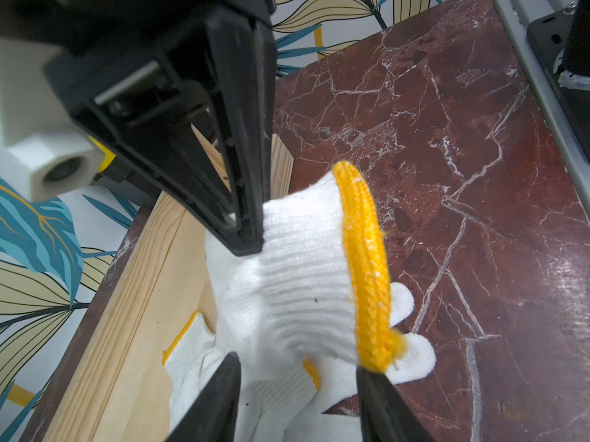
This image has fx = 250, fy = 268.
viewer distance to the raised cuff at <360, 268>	74 millimeters
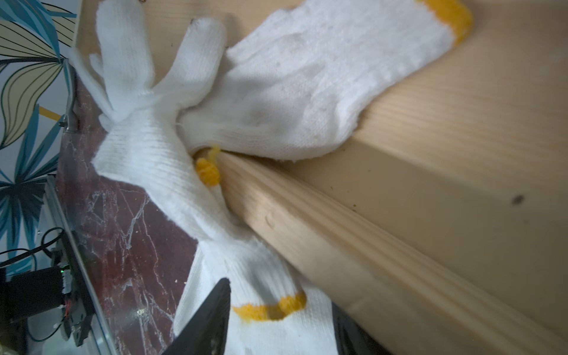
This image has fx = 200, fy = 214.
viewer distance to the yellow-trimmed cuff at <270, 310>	95 millimeters
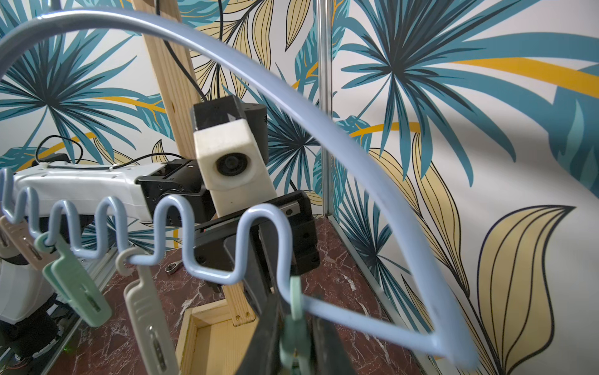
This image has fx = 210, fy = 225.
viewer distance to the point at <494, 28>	236 millimeters
